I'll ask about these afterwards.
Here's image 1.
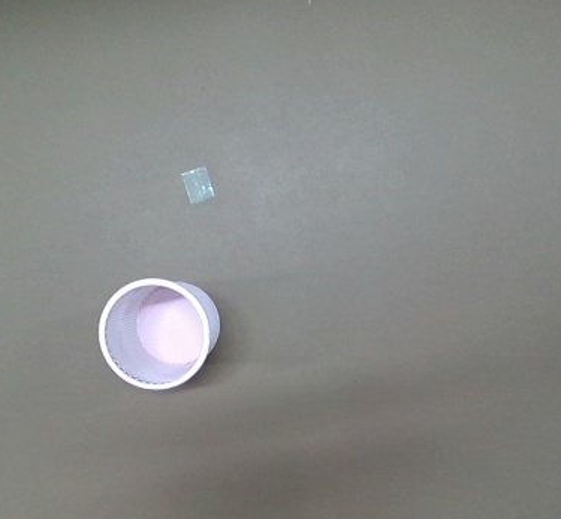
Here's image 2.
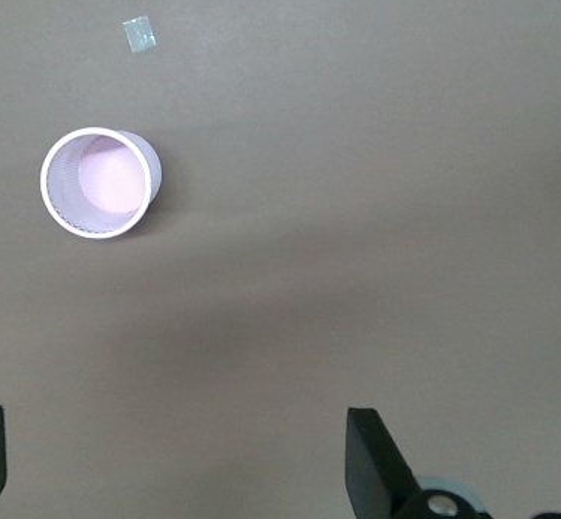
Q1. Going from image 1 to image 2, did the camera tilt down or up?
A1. down

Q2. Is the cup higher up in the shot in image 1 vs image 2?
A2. no

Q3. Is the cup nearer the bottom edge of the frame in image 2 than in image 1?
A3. no

